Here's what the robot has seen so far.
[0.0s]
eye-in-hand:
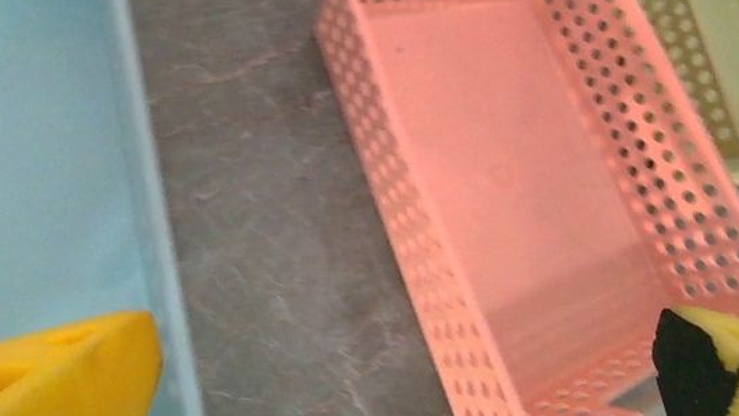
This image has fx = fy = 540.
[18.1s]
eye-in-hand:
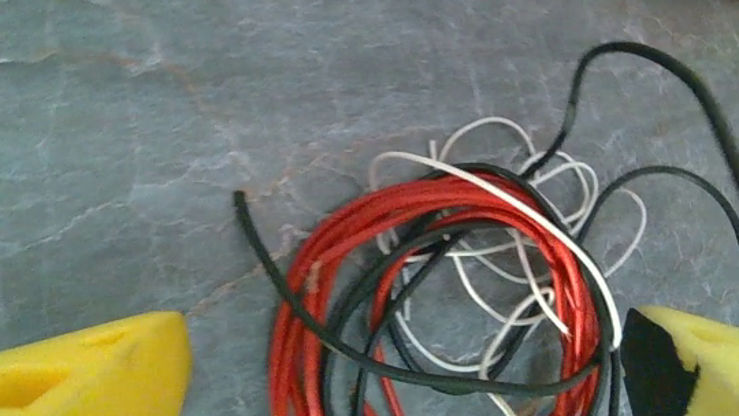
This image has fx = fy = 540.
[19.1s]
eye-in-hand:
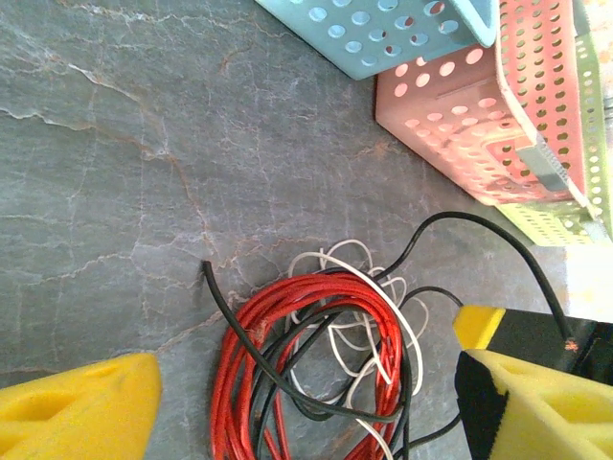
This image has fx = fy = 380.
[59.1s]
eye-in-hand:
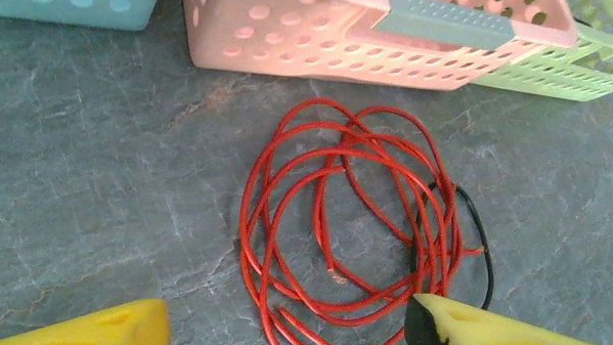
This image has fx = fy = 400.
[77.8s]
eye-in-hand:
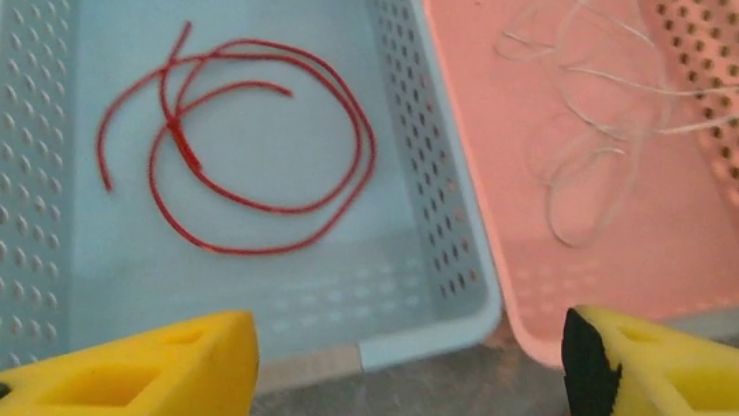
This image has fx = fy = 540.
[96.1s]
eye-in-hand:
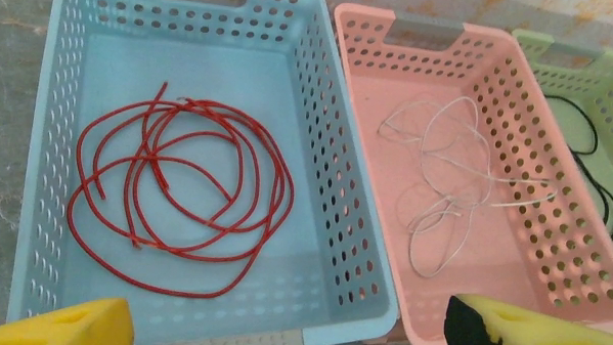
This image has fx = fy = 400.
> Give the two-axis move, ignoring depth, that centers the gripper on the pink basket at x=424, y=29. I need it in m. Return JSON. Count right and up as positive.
{"right_m": 0.134, "up_m": 0.023}
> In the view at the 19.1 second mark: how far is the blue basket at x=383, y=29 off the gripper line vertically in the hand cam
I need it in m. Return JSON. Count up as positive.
{"up_m": 0.081}
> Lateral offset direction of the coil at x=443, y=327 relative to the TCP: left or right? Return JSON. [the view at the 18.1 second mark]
{"result": "right"}
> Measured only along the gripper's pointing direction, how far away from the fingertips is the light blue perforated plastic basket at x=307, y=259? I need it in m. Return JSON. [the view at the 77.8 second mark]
{"result_m": 0.175}
